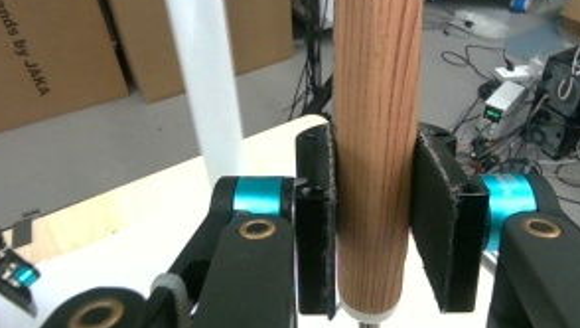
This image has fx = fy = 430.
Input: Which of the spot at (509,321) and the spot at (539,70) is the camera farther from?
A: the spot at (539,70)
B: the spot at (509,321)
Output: A
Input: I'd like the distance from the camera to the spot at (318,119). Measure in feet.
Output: 2 ft.
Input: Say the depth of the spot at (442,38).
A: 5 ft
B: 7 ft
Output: B
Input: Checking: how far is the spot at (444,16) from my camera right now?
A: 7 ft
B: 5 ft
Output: A
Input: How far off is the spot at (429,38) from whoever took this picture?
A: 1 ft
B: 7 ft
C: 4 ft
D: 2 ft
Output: B
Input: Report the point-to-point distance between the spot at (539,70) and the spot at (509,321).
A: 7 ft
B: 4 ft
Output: A
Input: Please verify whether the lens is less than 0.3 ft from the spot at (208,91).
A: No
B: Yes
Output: A
